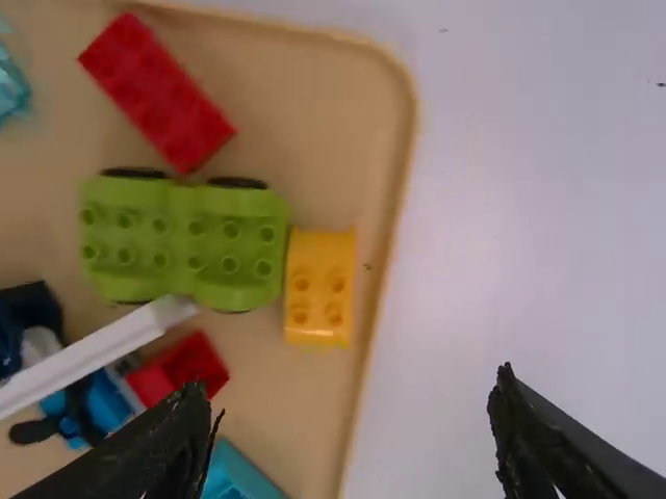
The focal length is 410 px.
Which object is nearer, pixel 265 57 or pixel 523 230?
pixel 265 57

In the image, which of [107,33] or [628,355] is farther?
[628,355]

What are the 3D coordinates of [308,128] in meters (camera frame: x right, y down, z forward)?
(-0.016, -0.061, 0.197)

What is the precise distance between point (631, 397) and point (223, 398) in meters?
0.234

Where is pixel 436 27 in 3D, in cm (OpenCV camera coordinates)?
(4.5, -10.7, 19.1)

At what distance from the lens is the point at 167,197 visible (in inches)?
7.12

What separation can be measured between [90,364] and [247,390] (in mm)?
81

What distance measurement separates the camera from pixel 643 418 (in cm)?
23.5

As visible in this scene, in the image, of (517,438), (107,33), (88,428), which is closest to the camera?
(517,438)

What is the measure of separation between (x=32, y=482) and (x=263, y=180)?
0.230 meters

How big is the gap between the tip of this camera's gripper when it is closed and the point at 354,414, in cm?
14.8

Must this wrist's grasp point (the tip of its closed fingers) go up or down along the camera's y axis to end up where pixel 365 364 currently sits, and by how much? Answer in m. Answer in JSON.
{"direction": "down", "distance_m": 0.027}

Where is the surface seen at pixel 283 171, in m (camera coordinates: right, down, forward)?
(-0.029, -0.041, 0.201)

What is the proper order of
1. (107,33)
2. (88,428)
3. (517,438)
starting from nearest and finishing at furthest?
(517,438) < (107,33) < (88,428)

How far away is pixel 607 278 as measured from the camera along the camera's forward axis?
0.217 metres

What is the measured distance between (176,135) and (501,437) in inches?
6.73

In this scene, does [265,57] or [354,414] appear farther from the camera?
[354,414]

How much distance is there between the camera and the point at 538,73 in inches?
7.68

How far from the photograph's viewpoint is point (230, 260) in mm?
186

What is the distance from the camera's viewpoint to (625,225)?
0.211 meters

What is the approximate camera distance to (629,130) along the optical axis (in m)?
0.201

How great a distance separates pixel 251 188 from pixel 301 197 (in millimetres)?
32

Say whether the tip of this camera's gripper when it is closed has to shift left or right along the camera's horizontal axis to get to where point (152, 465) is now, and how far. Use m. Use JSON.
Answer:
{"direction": "left", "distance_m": 0.032}

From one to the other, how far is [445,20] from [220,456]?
251 millimetres

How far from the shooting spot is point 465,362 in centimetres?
22.7

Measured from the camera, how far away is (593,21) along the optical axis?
19.0 centimetres

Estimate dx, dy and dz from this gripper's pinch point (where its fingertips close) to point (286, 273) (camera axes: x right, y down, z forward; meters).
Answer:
(-0.026, -0.025, 0.097)
